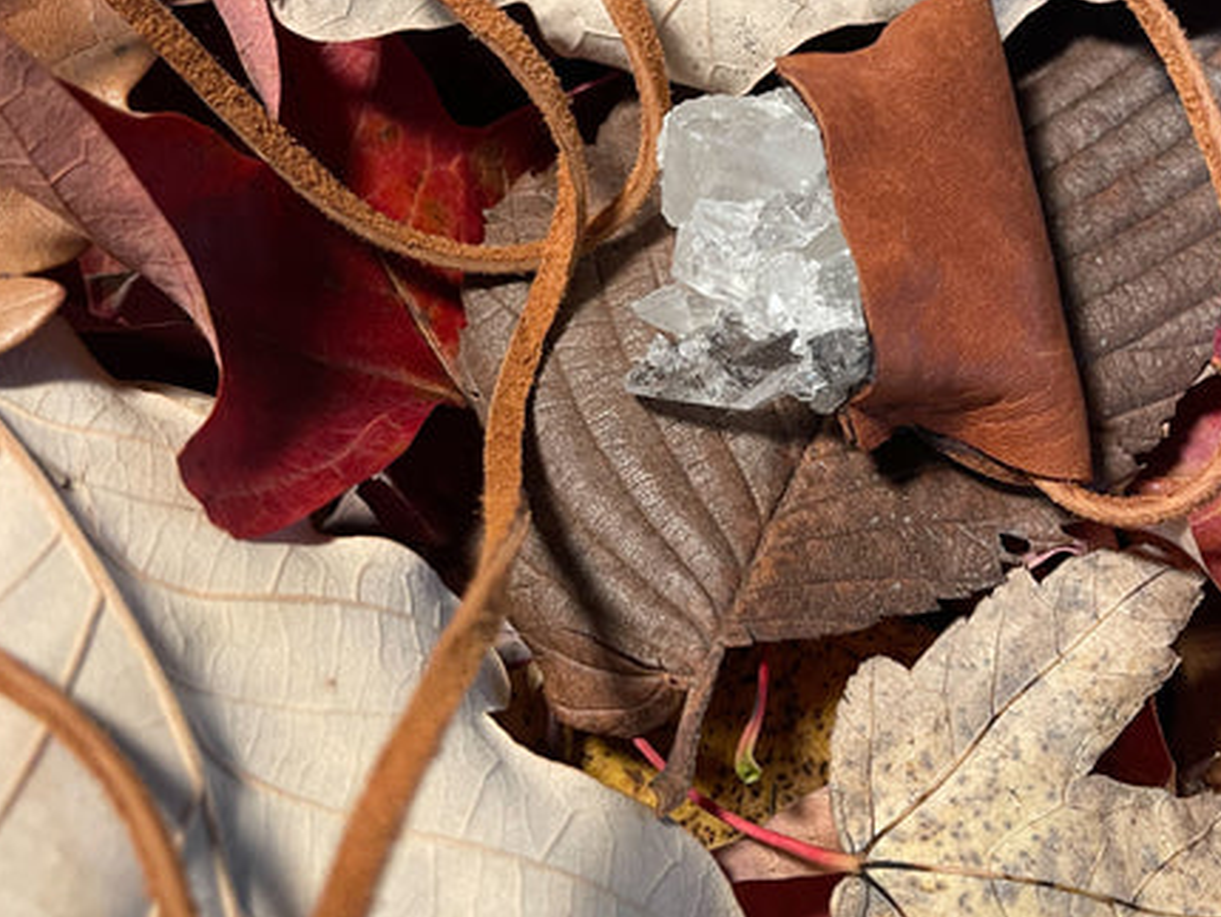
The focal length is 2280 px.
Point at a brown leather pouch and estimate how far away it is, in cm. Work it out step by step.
Position in the image: (949, 242)
Edge pixels: (893, 21), (1006, 464)
Span in the image = sqrt((1006 - 893)**2 + (464 - 21)**2) = 457 px
Real span ~ 4.3 cm
Depth = focal length * real span / span in the image = 2280 * 4.3 / 457 = 21.5 cm
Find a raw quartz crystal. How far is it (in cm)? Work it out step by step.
Position in the image: (751, 262)
Edge pixels: (739, 97), (762, 404)
Span in the image = sqrt((762 - 739)**2 + (404 - 97)**2) = 308 px
Real span ~ 2.9 cm
Depth = focal length * real span / span in the image = 2280 * 2.9 / 308 = 21.5 cm
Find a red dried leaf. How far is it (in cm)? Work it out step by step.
Position in the image: (319, 282)
Edge pixels: (262, 532), (376, 44)
Span in the image = sqrt((376 - 262)**2 + (532 - 44)**2) = 501 px
Real span ~ 5.0 cm
Depth = focal length * real span / span in the image = 2280 * 5.0 / 501 = 22.8 cm
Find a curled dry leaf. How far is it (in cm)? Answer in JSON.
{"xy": [782, 475], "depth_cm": 22.9}
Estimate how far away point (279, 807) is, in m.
0.20
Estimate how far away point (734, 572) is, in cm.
22.5
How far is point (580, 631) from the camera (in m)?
0.22
